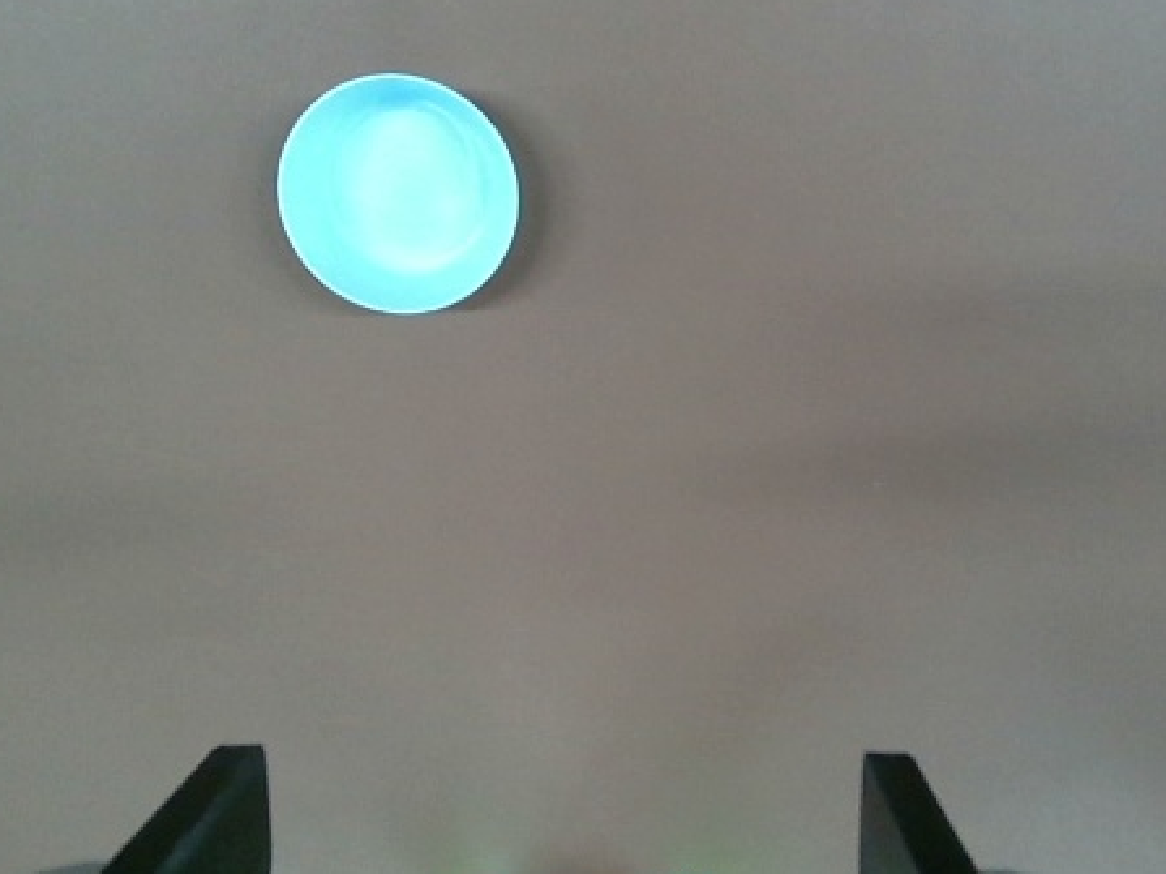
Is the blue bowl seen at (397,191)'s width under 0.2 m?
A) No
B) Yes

B

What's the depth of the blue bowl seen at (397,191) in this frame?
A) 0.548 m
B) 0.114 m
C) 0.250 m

A

